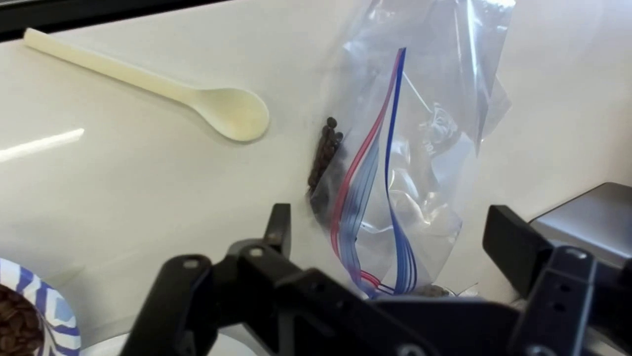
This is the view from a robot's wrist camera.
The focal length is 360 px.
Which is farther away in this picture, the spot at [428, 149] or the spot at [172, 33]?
spot at [428, 149]

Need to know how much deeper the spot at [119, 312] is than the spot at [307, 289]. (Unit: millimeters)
177

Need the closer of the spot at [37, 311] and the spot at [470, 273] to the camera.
spot at [37, 311]

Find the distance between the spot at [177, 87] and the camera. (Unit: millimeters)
240

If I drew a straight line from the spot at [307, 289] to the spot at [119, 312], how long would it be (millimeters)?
239

